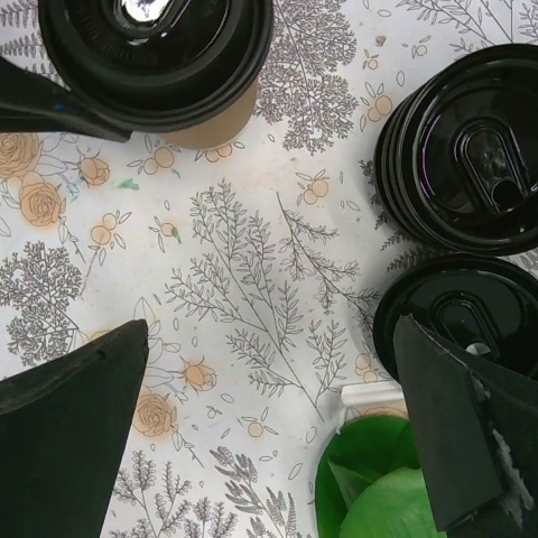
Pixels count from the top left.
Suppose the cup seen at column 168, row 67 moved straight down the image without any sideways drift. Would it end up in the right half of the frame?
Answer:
No
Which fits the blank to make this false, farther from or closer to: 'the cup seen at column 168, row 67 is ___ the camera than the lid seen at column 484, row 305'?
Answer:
Farther from
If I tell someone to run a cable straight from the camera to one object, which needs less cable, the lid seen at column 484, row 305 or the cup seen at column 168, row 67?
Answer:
The cup
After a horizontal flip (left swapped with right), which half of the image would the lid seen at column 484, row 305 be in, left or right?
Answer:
Left
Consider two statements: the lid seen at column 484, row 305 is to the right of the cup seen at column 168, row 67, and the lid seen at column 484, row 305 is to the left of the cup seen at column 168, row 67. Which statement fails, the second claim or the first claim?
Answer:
The second claim
